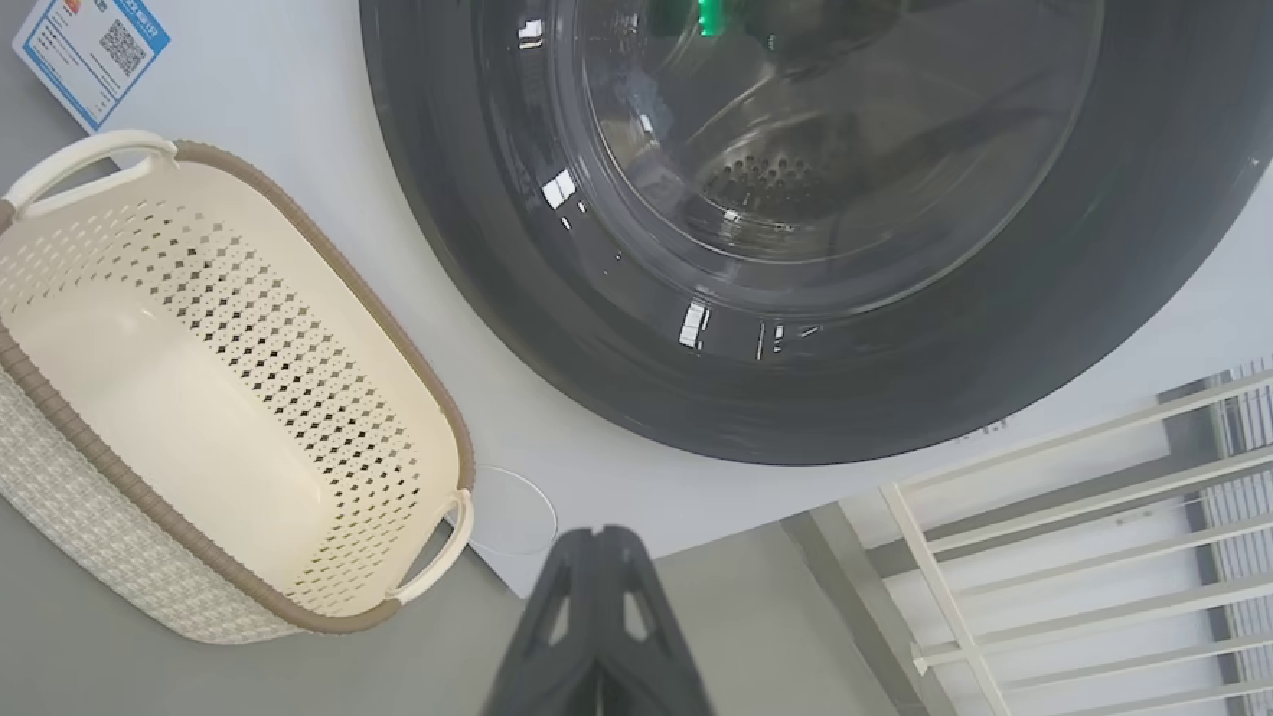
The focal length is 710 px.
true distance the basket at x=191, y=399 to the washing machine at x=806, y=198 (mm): 447
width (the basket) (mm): 275
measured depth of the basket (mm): 503
